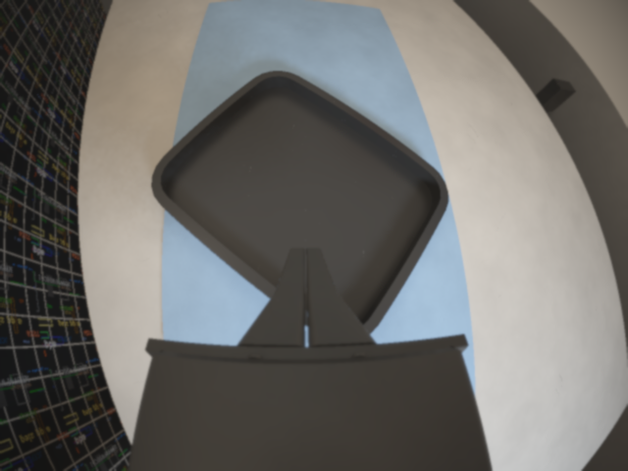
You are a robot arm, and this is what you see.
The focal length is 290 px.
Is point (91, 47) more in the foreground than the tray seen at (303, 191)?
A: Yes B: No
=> B
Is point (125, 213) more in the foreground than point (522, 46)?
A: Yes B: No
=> A
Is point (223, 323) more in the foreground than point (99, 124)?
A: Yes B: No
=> A
